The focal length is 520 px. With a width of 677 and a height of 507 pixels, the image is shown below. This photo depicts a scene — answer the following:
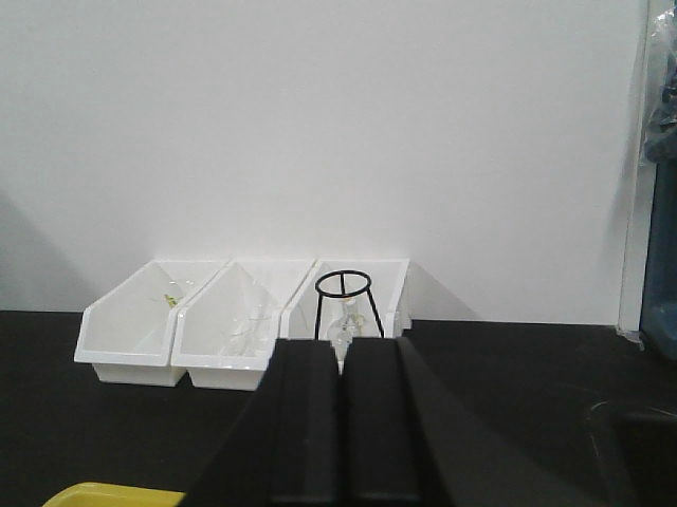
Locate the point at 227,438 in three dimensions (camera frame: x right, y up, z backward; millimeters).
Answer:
(-17, -32, -82)

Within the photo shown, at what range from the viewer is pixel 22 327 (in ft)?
3.355

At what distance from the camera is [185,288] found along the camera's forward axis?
3.115ft

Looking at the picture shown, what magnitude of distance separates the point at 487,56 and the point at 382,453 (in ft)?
2.335

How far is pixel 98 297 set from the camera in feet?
3.374

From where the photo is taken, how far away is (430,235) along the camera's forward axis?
0.821 m

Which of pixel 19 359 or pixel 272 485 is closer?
pixel 272 485

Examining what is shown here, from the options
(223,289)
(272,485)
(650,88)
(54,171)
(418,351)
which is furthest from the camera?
(54,171)

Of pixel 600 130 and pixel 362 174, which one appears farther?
pixel 362 174

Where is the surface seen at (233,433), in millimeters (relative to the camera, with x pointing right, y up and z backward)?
(-17, -31, -83)

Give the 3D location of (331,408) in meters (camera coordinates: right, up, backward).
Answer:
(-0.001, -0.029, -0.089)

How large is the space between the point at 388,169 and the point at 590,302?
1.207 ft

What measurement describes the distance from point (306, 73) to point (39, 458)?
0.631 m

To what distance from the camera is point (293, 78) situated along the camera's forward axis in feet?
2.552

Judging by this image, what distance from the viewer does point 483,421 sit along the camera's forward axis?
2.098ft

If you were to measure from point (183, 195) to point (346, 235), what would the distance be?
0.291m

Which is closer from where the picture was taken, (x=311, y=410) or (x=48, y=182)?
(x=311, y=410)

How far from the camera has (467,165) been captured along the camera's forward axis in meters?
0.766

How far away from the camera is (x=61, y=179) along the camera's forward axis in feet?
3.096

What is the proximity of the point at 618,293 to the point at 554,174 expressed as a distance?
0.209 metres

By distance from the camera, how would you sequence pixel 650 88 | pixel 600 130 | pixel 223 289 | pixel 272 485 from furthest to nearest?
pixel 223 289
pixel 600 130
pixel 650 88
pixel 272 485

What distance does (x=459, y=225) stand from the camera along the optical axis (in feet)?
2.635

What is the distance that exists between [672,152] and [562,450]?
367 millimetres
